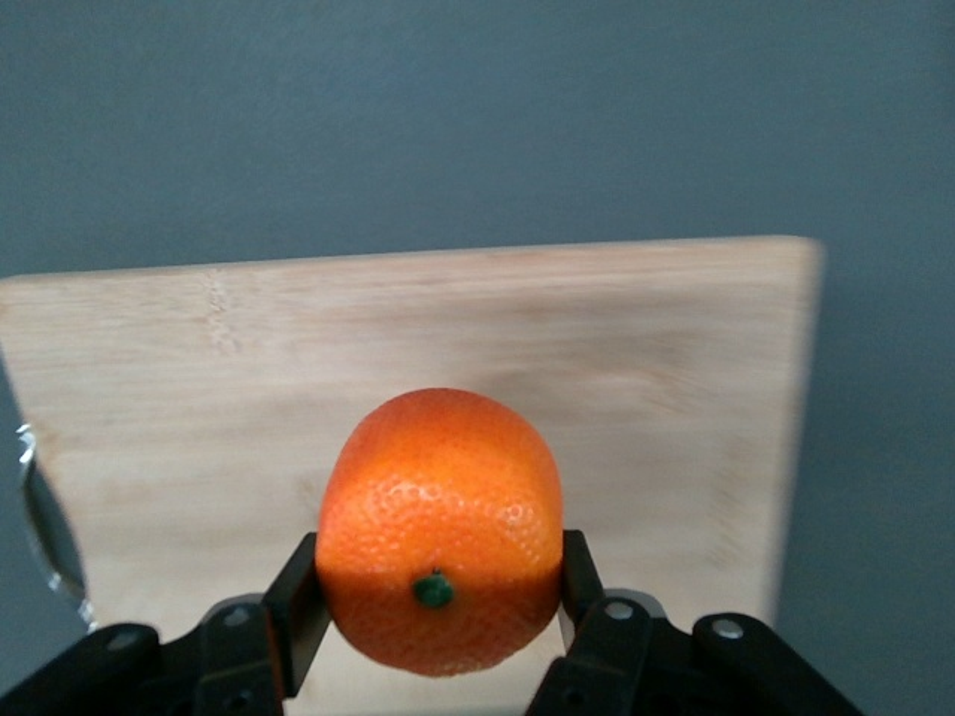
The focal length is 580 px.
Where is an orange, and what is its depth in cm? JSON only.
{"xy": [439, 551], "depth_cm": 12.2}
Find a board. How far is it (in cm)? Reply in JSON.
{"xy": [194, 396], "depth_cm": 24.1}
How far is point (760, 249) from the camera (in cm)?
22.7
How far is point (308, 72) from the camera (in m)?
0.215
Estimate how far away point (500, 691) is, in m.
0.294
